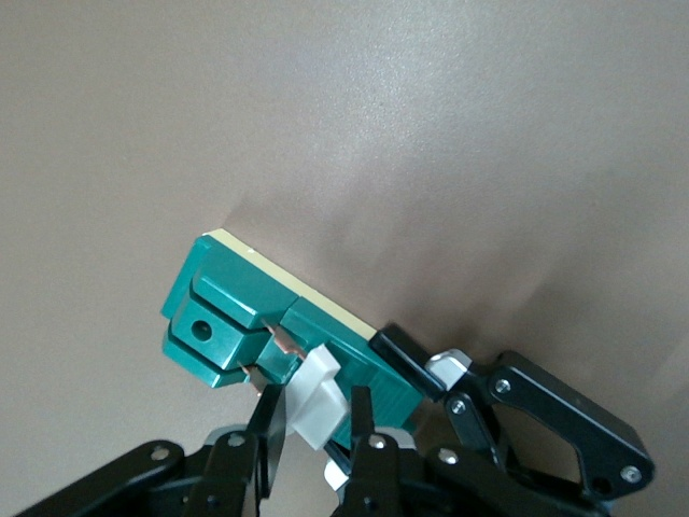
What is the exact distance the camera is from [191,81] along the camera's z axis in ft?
0.627

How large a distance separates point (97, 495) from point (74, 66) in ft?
0.647

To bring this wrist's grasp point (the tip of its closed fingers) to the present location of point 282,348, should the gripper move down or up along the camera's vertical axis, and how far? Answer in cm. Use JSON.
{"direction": "up", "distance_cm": 2.5}

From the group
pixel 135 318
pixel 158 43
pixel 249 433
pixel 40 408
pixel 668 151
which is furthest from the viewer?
pixel 40 408

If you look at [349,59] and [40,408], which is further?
[40,408]

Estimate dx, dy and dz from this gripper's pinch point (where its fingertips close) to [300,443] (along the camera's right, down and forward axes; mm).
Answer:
(-13, 35, 52)

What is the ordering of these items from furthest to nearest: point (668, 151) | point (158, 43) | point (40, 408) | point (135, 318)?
1. point (40, 408)
2. point (135, 318)
3. point (158, 43)
4. point (668, 151)

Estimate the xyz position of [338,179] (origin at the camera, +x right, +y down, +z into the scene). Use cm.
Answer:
(-0.4, -3.6, 18.7)

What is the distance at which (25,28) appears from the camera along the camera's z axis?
0.662 ft

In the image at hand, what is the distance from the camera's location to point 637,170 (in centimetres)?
16.3

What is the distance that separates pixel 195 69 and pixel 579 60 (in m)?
0.163

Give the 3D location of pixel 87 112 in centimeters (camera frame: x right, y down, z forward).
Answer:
(-12.8, -7.3, 20.4)

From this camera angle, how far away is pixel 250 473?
4.15 inches

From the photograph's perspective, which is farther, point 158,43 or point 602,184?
point 158,43

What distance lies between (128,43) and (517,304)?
21.5 cm

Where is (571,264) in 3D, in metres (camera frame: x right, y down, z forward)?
(0.094, 0.002, 0.174)

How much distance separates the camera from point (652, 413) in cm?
17.9

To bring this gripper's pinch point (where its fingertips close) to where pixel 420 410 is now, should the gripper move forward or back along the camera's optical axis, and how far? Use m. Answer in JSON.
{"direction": "forward", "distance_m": 0.037}

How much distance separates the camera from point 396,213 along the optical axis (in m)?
0.185

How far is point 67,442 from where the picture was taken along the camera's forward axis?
24.7 cm

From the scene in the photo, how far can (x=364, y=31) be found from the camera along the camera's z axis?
17.3cm

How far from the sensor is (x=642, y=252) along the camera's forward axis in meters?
0.168

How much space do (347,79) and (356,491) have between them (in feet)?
0.508

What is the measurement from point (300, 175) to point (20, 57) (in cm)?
15.4

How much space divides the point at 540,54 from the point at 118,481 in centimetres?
19.8

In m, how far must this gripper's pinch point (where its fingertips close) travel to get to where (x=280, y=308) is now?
0.044

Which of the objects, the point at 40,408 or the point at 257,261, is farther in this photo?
the point at 40,408
